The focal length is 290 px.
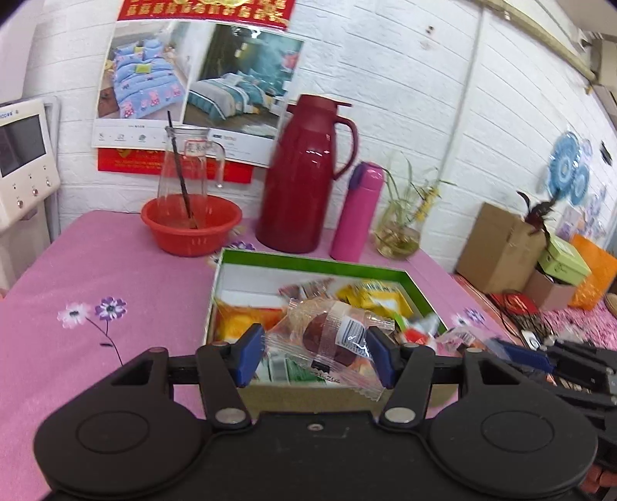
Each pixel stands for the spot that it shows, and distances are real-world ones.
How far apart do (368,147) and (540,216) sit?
575mm

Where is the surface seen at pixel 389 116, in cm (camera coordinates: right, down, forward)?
(16.8, -33.6, 58.1)

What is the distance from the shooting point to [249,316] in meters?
0.268

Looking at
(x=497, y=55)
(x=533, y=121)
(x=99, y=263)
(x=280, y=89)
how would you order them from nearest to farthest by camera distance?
(x=99, y=263), (x=280, y=89), (x=497, y=55), (x=533, y=121)

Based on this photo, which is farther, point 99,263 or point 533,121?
point 533,121

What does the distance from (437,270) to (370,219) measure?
0.798ft

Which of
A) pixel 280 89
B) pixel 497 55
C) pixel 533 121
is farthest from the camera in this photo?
pixel 533 121

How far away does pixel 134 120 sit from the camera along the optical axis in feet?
1.401

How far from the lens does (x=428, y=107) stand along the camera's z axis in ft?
1.917

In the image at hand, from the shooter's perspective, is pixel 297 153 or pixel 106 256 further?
pixel 297 153

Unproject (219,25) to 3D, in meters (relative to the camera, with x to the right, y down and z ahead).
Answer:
(-0.181, -0.450, 0.380)

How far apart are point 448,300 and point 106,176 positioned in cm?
76.7

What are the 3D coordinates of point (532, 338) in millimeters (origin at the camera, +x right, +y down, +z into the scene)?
(567, 197, 576)

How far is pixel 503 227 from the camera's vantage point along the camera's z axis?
703mm

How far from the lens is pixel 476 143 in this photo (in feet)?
2.172

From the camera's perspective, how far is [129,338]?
10.78 inches

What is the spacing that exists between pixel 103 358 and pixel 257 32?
582 millimetres

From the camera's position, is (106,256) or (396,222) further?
(396,222)

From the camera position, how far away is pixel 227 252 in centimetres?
36.6

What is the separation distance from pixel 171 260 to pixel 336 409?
345 mm

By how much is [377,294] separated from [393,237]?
276 millimetres

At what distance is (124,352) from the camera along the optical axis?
0.255 m

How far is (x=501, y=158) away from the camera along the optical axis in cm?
70.6
